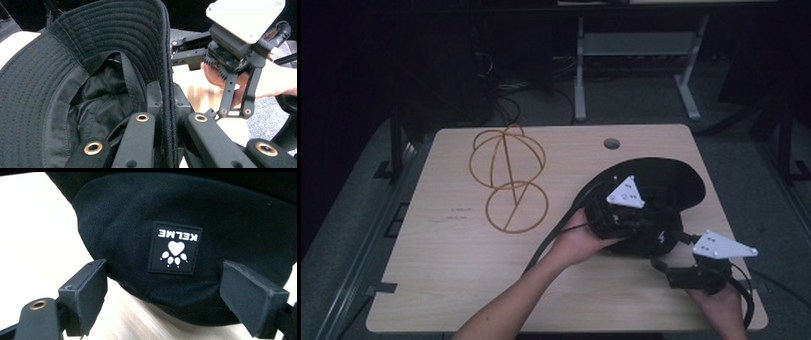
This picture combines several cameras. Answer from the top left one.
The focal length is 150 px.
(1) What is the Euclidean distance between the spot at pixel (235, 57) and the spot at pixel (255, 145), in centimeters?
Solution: It comes to 13.9 centimeters.
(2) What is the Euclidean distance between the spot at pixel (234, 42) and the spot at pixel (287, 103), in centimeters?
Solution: It comes to 23.2 centimeters.
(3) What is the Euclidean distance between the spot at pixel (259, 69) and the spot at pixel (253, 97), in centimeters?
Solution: It comes to 3.3 centimeters.
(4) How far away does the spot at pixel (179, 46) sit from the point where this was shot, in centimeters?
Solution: About 21.8 centimeters from the camera.
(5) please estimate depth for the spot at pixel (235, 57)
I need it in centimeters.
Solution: 17.0 centimeters, roughly.
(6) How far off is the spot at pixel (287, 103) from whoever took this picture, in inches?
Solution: Looks like 11.1 inches.
